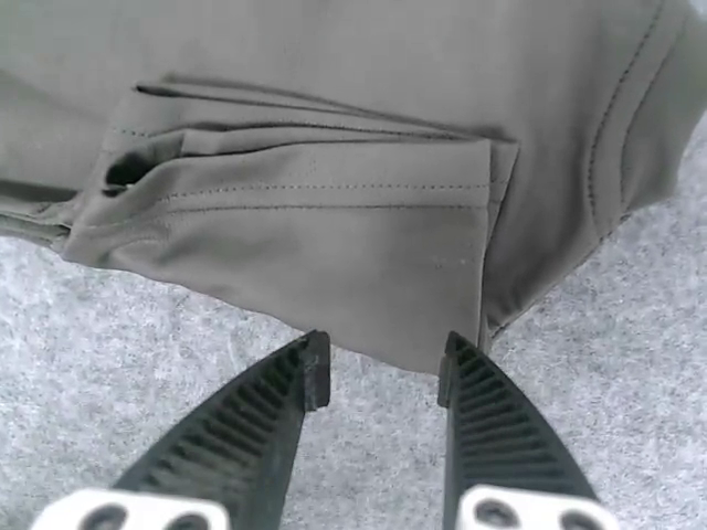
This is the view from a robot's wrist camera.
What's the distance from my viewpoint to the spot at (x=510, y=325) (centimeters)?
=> Approx. 18 centimeters.
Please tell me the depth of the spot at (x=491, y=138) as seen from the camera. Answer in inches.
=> Approx. 6 inches.
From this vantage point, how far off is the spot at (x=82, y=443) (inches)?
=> Approx. 7 inches.
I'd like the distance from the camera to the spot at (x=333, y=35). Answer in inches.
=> Approx. 6 inches.
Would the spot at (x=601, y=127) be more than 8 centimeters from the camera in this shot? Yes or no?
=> Yes.
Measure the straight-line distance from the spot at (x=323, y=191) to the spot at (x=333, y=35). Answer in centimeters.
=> Approx. 5 centimeters.
